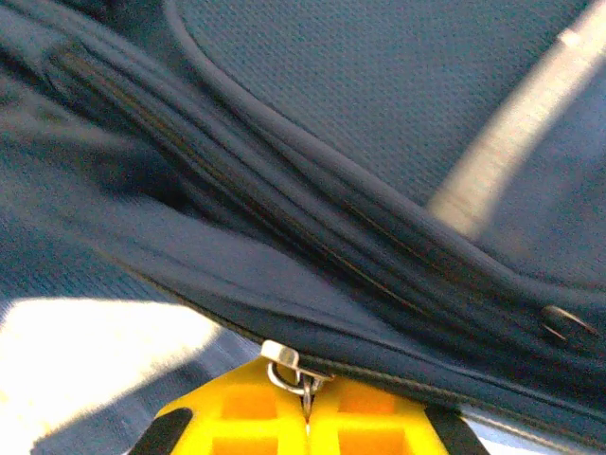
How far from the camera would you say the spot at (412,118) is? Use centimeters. 11.2 cm
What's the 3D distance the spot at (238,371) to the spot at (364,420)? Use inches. 1.2 in
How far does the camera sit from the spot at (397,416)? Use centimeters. 6.1 cm
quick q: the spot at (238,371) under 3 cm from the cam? No
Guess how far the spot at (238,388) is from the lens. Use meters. 0.072 m
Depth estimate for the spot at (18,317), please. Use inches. 7.5 in
